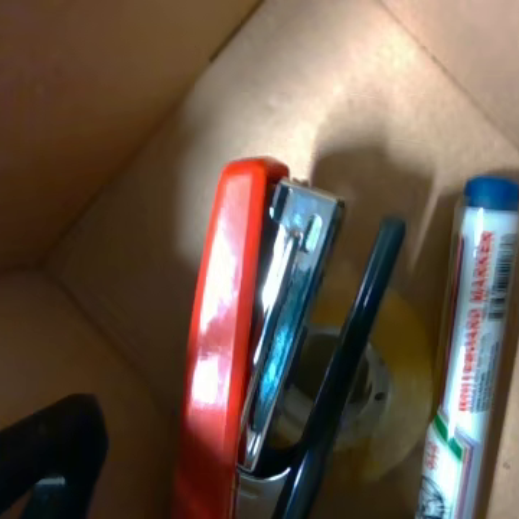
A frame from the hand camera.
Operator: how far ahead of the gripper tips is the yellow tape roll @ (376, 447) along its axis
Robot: 0.021 meters
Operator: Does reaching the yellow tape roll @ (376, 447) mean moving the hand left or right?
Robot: right
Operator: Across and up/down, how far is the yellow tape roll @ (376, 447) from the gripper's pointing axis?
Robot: right by 0.013 meters, then down by 0.027 meters
